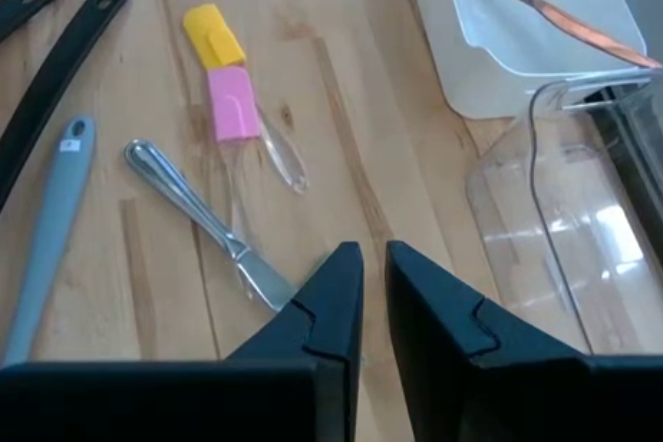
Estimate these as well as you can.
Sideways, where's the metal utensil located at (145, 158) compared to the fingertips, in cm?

14.1 centimeters left.

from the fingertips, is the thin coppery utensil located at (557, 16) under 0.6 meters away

Yep.

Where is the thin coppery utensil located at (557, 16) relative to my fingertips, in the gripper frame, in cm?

17.0 centimeters right, 5.2 centimeters up, 30.7 centimeters forward.

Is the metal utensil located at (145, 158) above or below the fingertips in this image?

Above.

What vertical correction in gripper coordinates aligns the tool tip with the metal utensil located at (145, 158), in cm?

3.9 centimeters down.

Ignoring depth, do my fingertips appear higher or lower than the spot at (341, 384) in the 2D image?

Higher.

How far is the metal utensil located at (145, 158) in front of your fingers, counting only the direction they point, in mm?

209 millimeters.

